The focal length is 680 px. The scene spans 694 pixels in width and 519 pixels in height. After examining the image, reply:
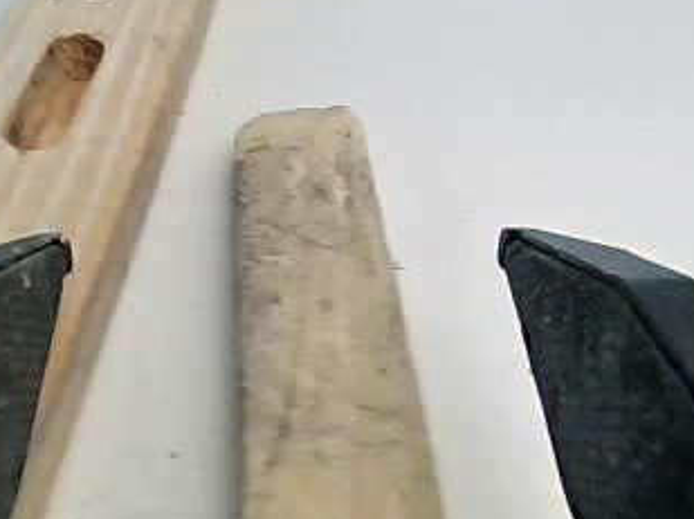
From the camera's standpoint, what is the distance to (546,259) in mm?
88

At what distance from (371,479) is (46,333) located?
0.157 ft

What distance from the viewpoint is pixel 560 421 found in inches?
3.46

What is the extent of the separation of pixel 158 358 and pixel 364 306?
0.035 meters

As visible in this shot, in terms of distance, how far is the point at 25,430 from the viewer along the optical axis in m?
0.086

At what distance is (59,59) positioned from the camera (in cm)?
13.9

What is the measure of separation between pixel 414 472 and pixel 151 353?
0.047 metres

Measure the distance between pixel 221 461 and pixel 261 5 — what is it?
0.127 meters

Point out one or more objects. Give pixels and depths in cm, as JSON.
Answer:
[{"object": "short crossbar", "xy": [317, 412], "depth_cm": 9.6}]

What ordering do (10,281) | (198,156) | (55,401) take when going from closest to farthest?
(10,281) < (55,401) < (198,156)

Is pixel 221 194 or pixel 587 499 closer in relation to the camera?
pixel 587 499

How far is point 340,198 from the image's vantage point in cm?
12.4

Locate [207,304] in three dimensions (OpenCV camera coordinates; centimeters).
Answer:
(-2.5, 0.8, 11.9)

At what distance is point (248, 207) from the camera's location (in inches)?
4.77

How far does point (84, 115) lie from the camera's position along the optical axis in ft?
0.411

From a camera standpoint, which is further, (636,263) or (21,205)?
(21,205)

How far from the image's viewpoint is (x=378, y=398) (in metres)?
0.098

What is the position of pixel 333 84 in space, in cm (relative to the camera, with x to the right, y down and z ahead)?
(-0.3, -4.2, 16.3)
